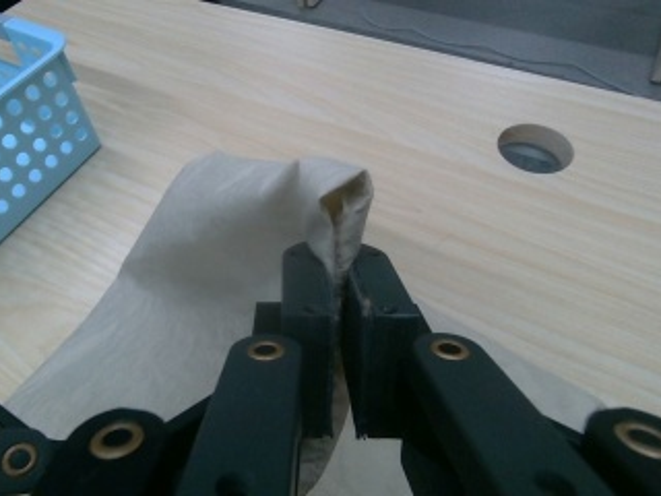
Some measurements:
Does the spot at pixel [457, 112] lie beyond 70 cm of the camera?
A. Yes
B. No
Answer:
B. No
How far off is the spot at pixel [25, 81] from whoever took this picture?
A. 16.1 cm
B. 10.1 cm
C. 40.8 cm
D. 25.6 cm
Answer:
D. 25.6 cm
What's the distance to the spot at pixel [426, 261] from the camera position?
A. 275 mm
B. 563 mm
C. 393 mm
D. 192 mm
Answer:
A. 275 mm
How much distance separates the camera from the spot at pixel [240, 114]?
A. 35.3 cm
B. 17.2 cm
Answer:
A. 35.3 cm
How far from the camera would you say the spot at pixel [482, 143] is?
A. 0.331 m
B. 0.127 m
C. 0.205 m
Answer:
A. 0.331 m
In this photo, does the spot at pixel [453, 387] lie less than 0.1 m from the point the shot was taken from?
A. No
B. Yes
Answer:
B. Yes
